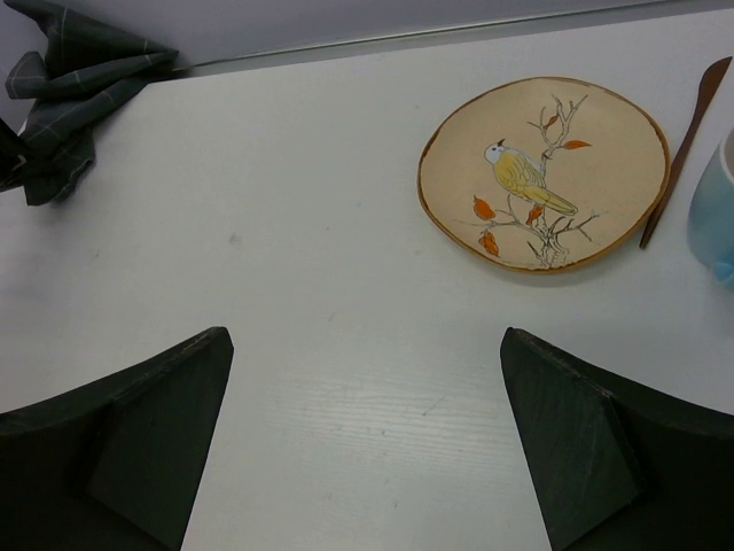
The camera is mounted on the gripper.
Give the depth of the plate at (x=543, y=172) relative to the camera. Report lengths in meters. Return JSON.

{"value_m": 0.398}

What depth does the camera see the point at (x=177, y=379) at? Report lengths in meters. Return JSON.

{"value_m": 0.109}

